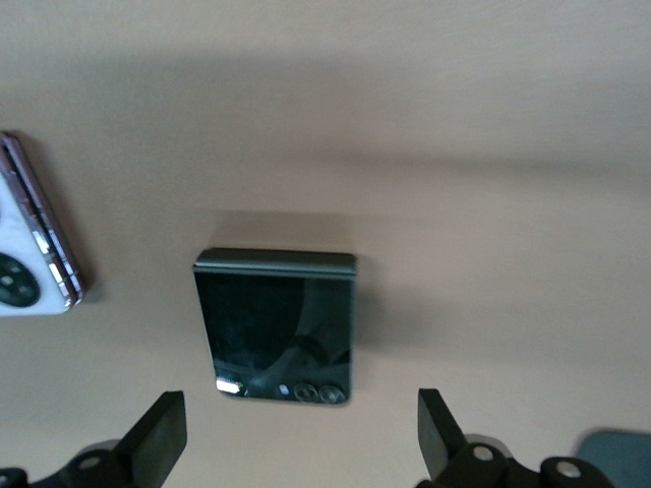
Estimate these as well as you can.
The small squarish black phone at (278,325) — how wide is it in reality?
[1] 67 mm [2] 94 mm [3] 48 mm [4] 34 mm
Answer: [1]
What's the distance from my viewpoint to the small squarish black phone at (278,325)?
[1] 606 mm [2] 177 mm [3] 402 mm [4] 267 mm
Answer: [2]
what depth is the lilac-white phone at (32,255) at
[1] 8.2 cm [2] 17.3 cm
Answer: [2]
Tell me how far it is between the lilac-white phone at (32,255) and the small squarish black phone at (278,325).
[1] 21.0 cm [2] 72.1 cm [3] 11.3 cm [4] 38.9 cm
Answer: [3]
